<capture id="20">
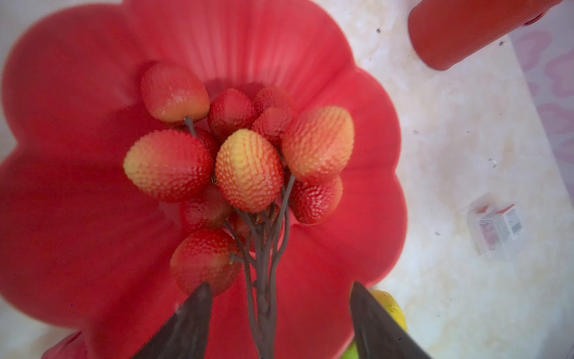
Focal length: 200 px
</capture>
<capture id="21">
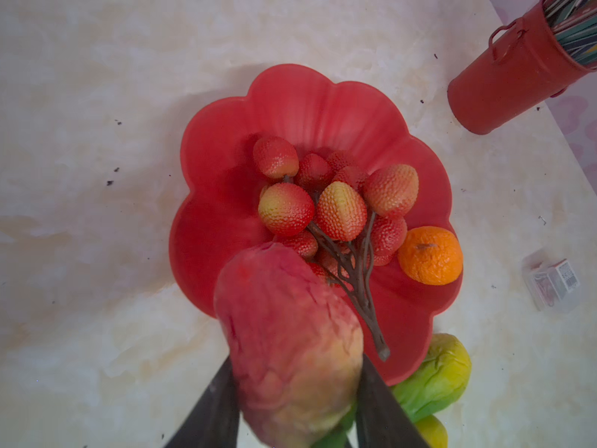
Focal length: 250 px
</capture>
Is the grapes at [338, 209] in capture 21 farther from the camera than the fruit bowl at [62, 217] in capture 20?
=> Yep.
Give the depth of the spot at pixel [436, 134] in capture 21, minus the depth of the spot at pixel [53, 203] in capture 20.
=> 9.2 in.
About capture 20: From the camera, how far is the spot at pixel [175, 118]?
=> 4.8 in.
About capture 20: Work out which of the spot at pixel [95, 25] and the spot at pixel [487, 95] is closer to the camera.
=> The spot at pixel [95, 25].
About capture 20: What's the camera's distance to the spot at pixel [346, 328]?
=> 5.3 in.
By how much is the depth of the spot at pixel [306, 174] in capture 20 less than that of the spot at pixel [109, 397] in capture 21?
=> 3.0 in.
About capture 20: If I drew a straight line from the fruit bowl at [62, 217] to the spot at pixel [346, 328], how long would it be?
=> 7.1 in.
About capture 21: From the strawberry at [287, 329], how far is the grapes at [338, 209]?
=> 4.2 in.
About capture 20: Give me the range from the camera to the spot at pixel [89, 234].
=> 4.5 in.
